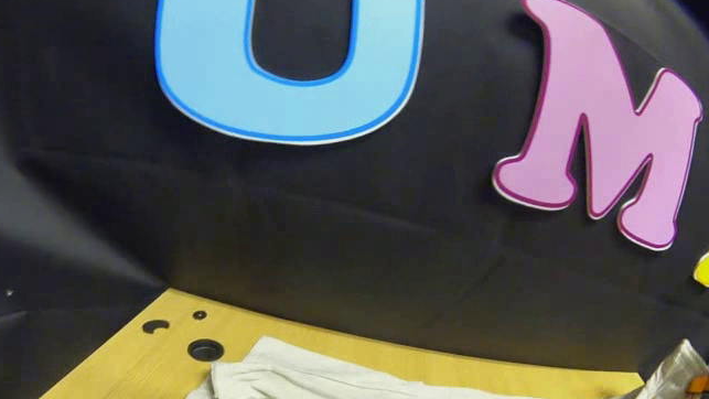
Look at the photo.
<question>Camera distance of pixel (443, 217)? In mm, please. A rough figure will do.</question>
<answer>421 millimeters.</answer>
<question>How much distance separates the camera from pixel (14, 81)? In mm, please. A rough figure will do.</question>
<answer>329 millimeters.</answer>
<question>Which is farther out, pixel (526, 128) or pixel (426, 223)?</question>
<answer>Pixel (426, 223).</answer>
